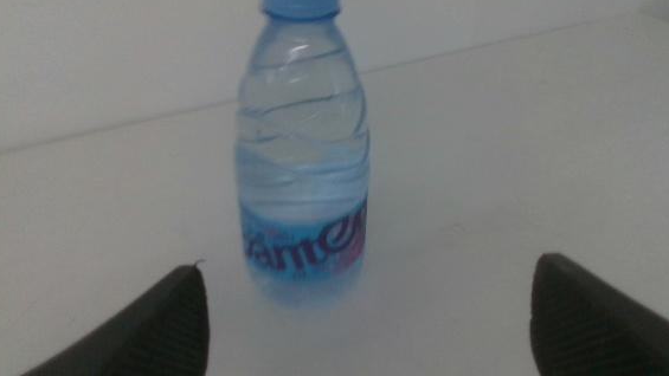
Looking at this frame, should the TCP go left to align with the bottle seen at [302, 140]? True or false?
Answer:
true
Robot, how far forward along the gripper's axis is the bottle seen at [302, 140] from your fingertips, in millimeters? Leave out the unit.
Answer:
119
